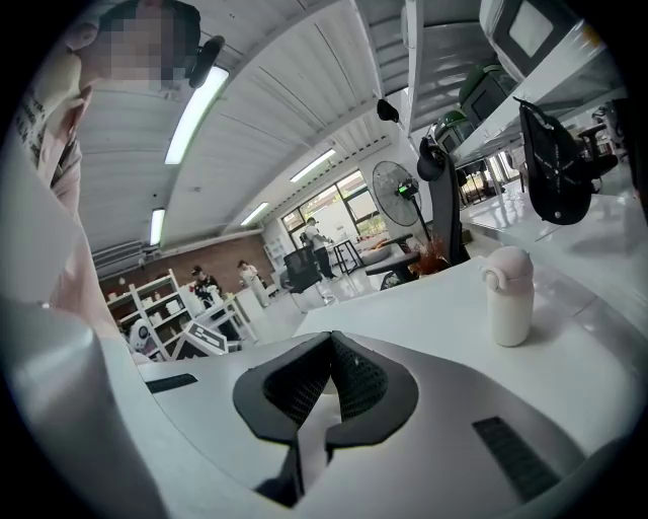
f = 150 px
Q: For my depth test, please say which of the spot at column 407, row 276 and the spot at column 411, row 284 is the farther object. Use a full sentence.
A: Of the spot at column 407, row 276 and the spot at column 411, row 284, the one sitting further away is the spot at column 407, row 276.
Q: For my depth test, please say which of the spot at column 316, row 265 and the spot at column 416, row 207 is the farther object. Use a full sentence.
A: Of the spot at column 316, row 265 and the spot at column 416, row 207, the one sitting further away is the spot at column 316, row 265.
Q: For my depth test, please say which of the spot at column 385, row 231 and the spot at column 427, row 292 is the farther object. Use a full sentence.
A: Of the spot at column 385, row 231 and the spot at column 427, row 292, the one sitting further away is the spot at column 385, row 231.
